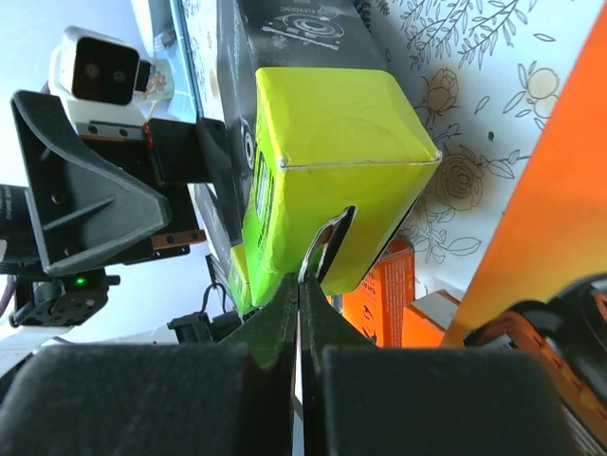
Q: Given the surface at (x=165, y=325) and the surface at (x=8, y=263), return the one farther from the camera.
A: surface at (x=165, y=325)
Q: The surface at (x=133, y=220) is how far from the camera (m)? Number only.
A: 0.173
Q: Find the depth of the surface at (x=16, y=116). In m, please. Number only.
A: 0.197
